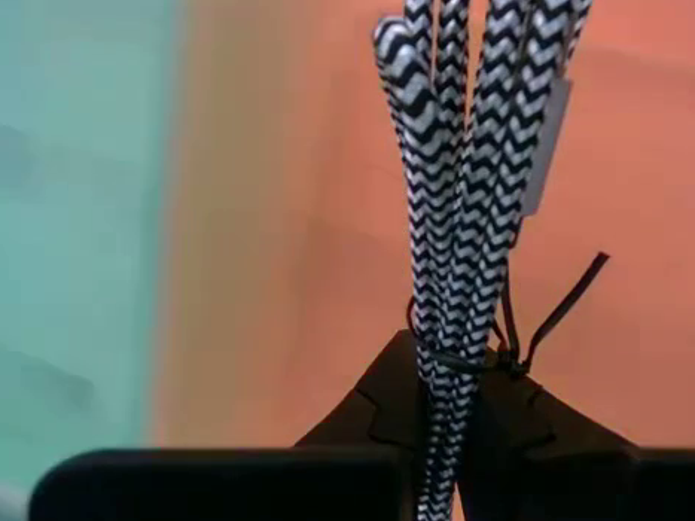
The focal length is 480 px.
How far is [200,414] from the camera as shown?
20.7 centimetres

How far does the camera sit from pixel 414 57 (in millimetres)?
60

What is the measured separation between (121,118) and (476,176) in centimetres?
15.3

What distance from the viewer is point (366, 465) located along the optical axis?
3.4 centimetres

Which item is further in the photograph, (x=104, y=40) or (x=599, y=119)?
(x=104, y=40)

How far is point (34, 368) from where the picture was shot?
224 millimetres

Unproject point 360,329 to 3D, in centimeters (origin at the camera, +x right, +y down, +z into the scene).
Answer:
(0.5, 2.5, 17.6)

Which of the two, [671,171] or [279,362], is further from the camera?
[279,362]

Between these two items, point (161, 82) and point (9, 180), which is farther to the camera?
point (9, 180)

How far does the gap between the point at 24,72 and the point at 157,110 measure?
0.05m

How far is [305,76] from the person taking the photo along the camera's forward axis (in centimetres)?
15.5

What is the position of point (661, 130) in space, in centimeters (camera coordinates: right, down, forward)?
(9.1, -3.8, 13.3)

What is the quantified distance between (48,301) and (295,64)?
146 millimetres

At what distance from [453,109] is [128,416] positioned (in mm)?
208

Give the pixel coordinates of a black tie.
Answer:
(441, 352)

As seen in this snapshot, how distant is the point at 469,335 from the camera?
74mm

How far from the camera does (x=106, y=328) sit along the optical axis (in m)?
0.21

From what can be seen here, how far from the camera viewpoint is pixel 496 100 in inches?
2.41
